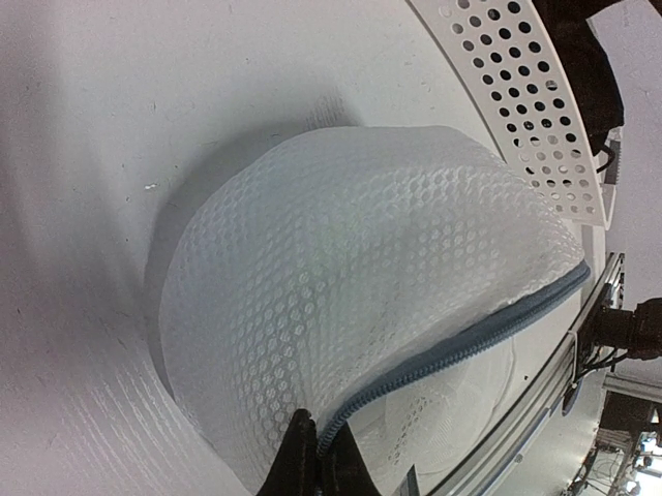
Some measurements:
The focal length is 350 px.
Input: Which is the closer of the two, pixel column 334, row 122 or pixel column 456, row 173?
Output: pixel column 456, row 173
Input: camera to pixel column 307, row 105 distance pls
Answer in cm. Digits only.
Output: 17.0
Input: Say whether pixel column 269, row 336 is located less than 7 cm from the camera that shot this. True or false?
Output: false
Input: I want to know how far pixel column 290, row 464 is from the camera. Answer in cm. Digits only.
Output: 6.5
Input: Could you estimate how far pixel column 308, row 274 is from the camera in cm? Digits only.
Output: 10.3
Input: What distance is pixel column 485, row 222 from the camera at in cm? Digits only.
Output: 9.2
